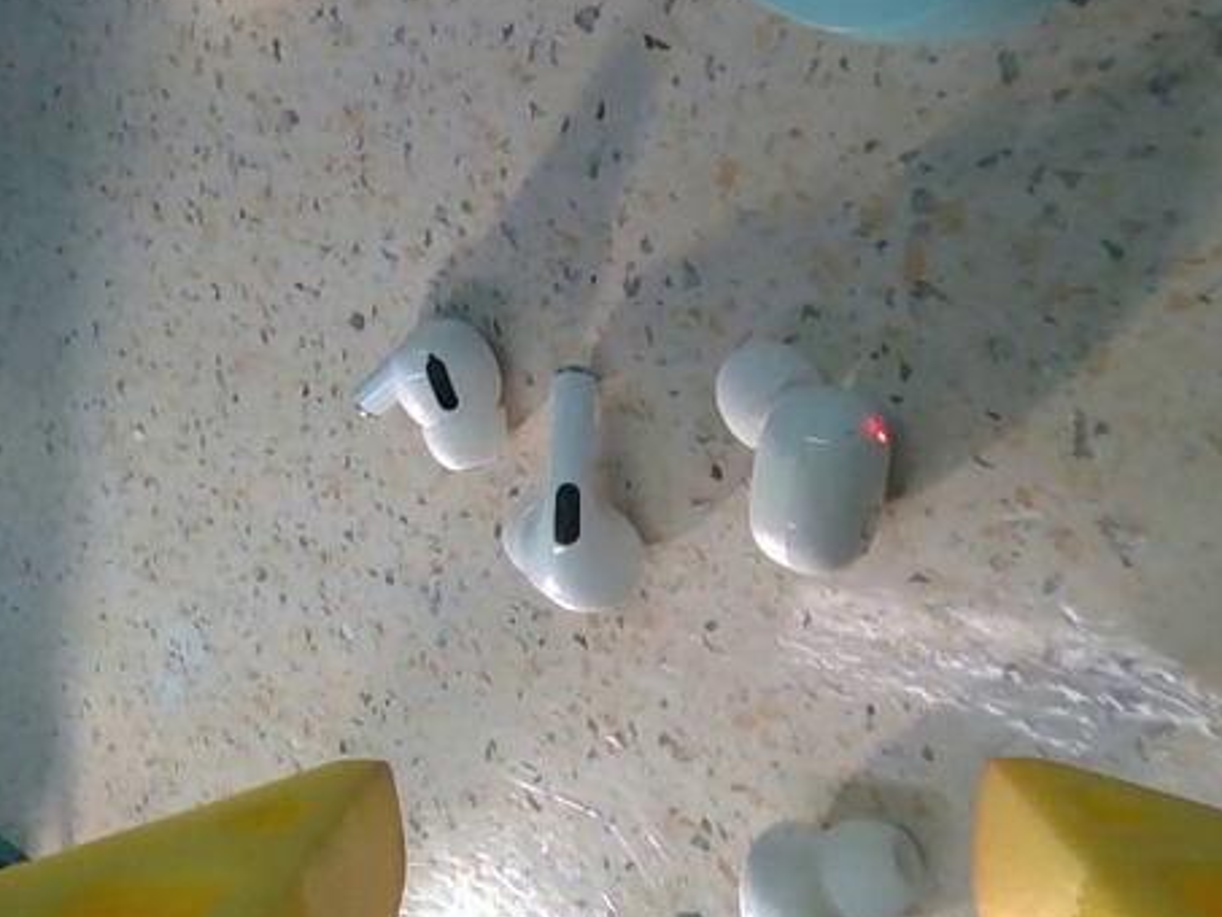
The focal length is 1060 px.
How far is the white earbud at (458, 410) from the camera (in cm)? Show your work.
True size ≈ 2.0 cm
Edge pixels: (399, 351), (498, 451)
Apparent size = √((498 - 399)² + (451 - 351)²) = 141 px
Distance from the camera = focal length · true size / apparent size = 1060 · 2.0 / 141 = 15.0 cm
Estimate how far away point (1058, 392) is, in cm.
10.8
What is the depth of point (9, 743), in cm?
35.6
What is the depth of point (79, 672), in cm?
30.0
